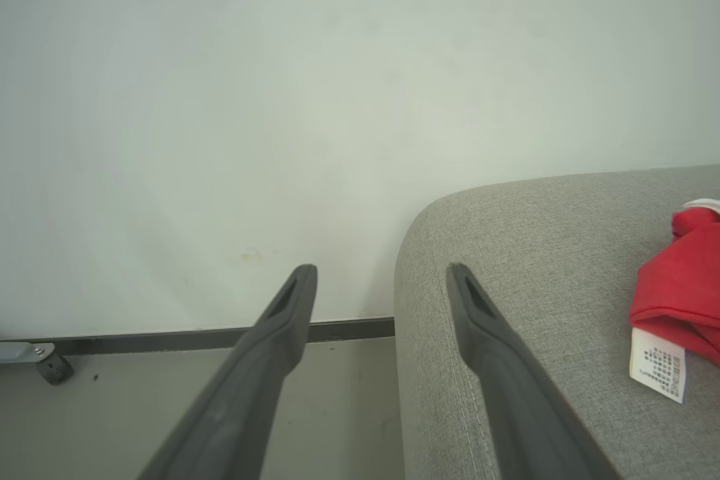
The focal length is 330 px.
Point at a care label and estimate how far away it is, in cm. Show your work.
Pixel: (658, 365)
Edges: (631, 353), (685, 377)
Apparent size = √((685 − 631)² + (377 − 353)²) = 59 px
True size ≈ 2.7 cm
Distance = focal length × true size / apparent size = 330 × 2.7 / 59 = 15.1 cm
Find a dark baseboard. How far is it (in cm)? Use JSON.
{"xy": [188, 336], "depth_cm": 64.0}
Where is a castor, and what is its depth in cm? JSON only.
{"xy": [53, 367], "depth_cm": 59.6}
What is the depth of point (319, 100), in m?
0.391
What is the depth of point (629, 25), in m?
0.344
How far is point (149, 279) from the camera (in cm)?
55.4
